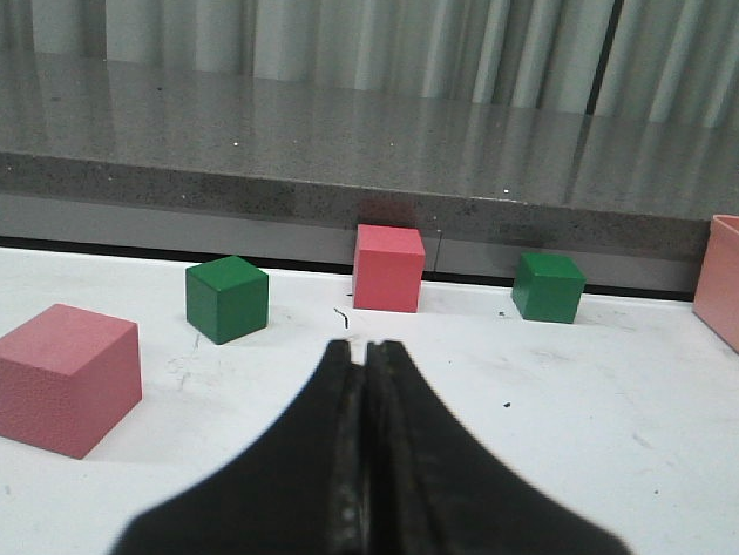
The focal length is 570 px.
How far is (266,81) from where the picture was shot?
3.504 feet

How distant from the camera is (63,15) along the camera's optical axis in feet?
3.445

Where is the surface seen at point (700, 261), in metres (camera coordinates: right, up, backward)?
(0.343, 0.017, -0.600)

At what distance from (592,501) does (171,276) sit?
0.397m

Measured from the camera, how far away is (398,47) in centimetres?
112.2

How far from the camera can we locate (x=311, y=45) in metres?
1.109

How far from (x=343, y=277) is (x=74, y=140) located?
305mm

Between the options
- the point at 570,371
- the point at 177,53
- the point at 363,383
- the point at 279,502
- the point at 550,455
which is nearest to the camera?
the point at 279,502

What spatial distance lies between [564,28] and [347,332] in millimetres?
917

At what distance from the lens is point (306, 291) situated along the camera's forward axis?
0.548 m

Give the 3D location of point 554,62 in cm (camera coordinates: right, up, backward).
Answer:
(37.3, 43.4, -115.0)

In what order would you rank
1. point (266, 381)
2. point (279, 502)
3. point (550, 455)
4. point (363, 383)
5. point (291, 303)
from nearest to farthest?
point (279, 502), point (363, 383), point (550, 455), point (266, 381), point (291, 303)

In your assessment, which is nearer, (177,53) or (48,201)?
(48,201)

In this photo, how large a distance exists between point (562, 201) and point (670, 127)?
0.709 metres

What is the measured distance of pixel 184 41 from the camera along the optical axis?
1.088 metres

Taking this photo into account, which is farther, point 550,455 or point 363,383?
point 550,455

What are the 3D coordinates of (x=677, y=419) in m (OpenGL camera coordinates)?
(0.229, -0.105, -0.437)

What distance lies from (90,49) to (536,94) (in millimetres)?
883

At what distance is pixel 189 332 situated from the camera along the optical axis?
466 millimetres

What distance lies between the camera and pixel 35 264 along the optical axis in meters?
0.538

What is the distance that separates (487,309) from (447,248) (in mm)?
75

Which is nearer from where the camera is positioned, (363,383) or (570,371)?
(363,383)

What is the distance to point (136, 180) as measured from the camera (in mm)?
543
